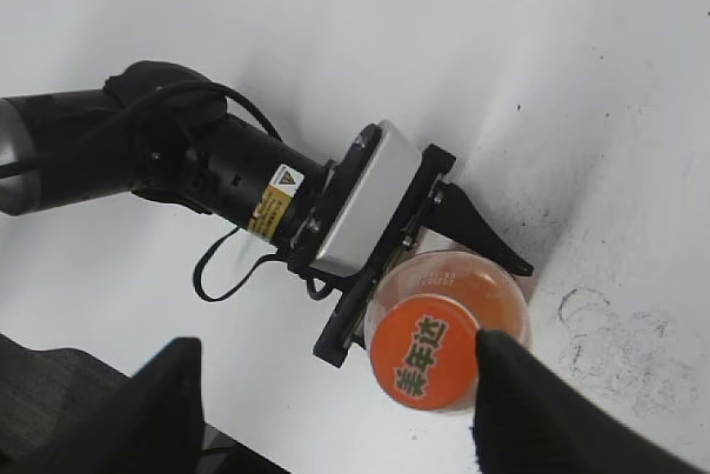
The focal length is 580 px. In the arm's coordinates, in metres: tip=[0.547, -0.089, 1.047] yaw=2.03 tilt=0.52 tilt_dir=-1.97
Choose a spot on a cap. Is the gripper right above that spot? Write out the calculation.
Cap: at (424, 364)
Going straight down, the gripper lands at: (380, 351)
Gap right in the image: about 0.012 m
Gap up in the image: about -0.003 m
Image right, in the arm's axes = (cos(yaw), sin(yaw)) = (cos(2.03), sin(2.03)) = (-0.443, 0.896)
Image up, in the arm's axes = (-sin(yaw), cos(yaw)) = (-0.896, -0.443)
Move = gap right * image right + gap up * image up = 0.012 * (-0.443, 0.896) + (-0.003) * (-0.896, -0.443) = (-0.003, 0.012) m
Goal = tip + move = (0.547, -0.089) + (-0.003, 0.012) = (0.544, -0.077) m
Distance to move = sqrt((-0.003)^2 + 0.012^2) = 0.012 m
Lined up (within 0.02 m)? 0.012 < 0.02, so yes
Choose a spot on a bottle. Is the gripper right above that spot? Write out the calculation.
Bottle: at (427, 312)
Going straight down, the gripper lands at: (380, 351)
Gap right in the image: about 0.012 m
Gap up in the image: about 0.010 m
Image right, in the arm's axes = (cos(yaw), sin(yaw)) = (cos(2.03), sin(2.03)) = (-0.443, 0.896)
Image up, in the arm's axes = (-sin(yaw), cos(yaw)) = (-0.896, -0.443)
Move = gap right * image right + gap up * image up = 0.012 * (-0.443, 0.896) + 0.010 * (-0.896, -0.443) = (-0.014, 0.006) m
Goal = tip + move = (0.547, -0.089) + (-0.014, 0.006) = (0.533, -0.083) m
Distance to move = sqrt((-0.014)^2 + 0.006^2) = 0.015 m
Lined up (within 0.02 m)? 0.015 < 0.02, so yes
